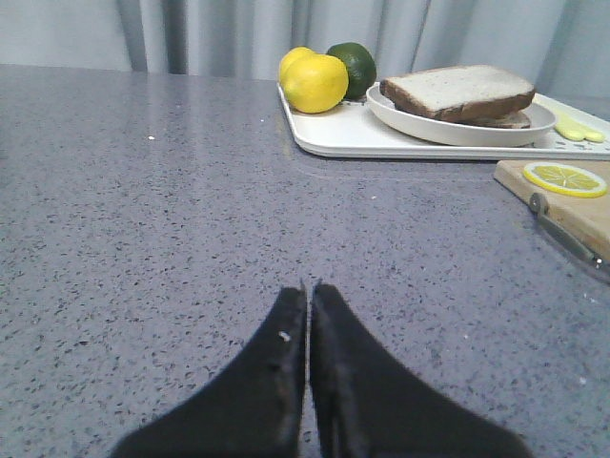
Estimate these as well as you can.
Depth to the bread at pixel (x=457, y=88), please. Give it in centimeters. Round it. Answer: 48 centimeters.
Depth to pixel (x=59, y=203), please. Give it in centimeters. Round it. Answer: 31 centimeters.
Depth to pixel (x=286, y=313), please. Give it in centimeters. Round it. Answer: 10 centimeters.
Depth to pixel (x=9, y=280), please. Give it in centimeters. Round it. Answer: 24 centimeters.
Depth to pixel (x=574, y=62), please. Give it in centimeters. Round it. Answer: 75 centimeters.
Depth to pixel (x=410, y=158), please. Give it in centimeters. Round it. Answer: 43 centimeters.
